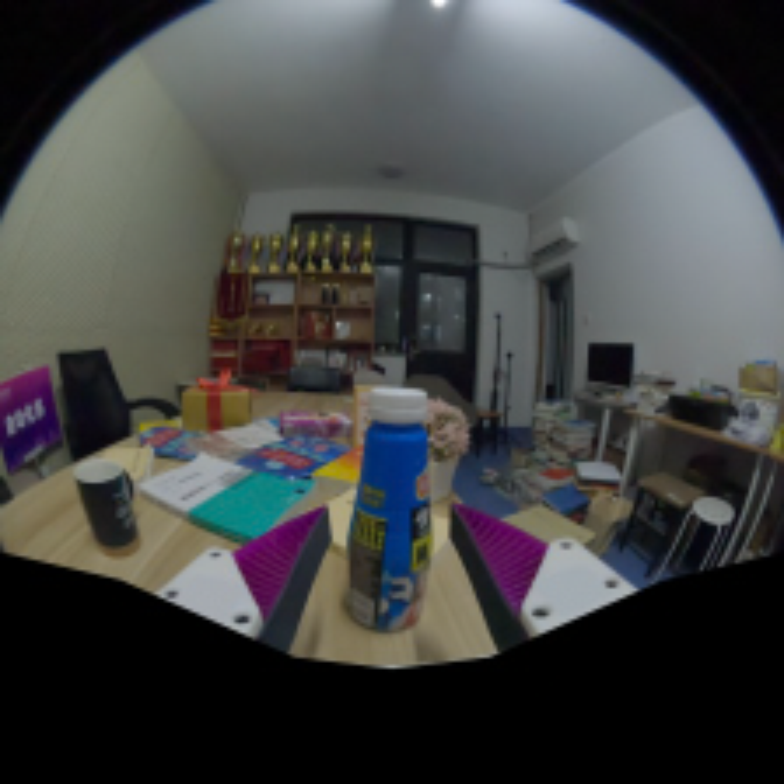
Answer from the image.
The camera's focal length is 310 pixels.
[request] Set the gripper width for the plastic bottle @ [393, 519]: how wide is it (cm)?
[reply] around 4.9 cm
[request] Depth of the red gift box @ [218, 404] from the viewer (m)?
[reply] around 0.714 m
